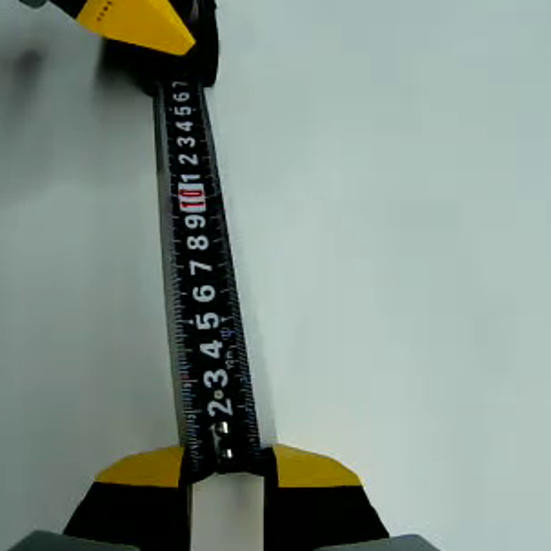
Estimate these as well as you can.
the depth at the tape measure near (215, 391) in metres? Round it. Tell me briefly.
The camera sees the tape measure near (215, 391) at a depth of 0.11 m.
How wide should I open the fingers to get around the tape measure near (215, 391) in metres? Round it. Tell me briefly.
The tape measure near (215, 391) is approximately 0.02 m in width.
